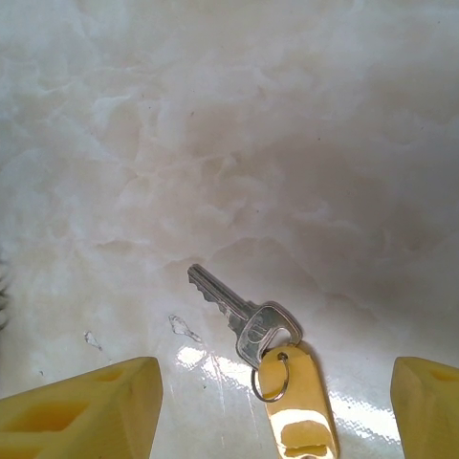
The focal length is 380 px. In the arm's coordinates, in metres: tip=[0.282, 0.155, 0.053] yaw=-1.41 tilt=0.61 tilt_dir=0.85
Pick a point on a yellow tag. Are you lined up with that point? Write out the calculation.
Yellow tag: pixel (300, 416)
Going straight down, the gripper lands at: (325, 333)
Offset right in the image ~ -0.008 m
Offset up in the image ~ -0.029 m
Image right, in the arm's axes = (cos(yaw), sin(yaw)) = (cos(-1.41), sin(-1.41)) = (0.160, -0.987)
Image up, in the arm's axes = (-sin(yaw), cos(yaw)) = (0.987, 0.160)
Move = offset right * image right + offset up * image up = -0.008 * (0.160, -0.987) + (-0.029) * (0.987, 0.160) = (-0.030, 0.003) m
New position = tip + move = (0.282, 0.155) + (-0.030, 0.003) = (0.252, 0.158) m
Distance to move = sqrt((-0.030)**2 + 0.003**2) = 0.030 m
Lined up (within 0.02 m)? 0.030 >= 0.02, so no
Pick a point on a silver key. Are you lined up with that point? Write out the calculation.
Silver key: pixel (253, 322)
Going straight down, the gripper lands at: (325, 333)
Offset right in the image ~ -0.027 m
Offset up in the image ~ 0.002 m
Image right, in the arm's axes = (cos(yaw), sin(yaw)) = (cos(-1.41), sin(-1.41)) = (0.160, -0.987)
Image up, in the arm's axes = (-sin(yaw), cos(yaw)) = (0.987, 0.160)
Move = offset right * image right + offset up * image up = -0.027 * (0.160, -0.987) + 0.002 * (0.987, 0.160) = (-0.002, 0.027) m
New position = tip + move = (0.282, 0.155) + (-0.002, 0.027) = (0.280, 0.182) m
Distance to move = sqrt((-0.002)**2 + 0.027**2) = 0.027 m
Lined up (within 0.02 m)? 0.027 >= 0.02, so no
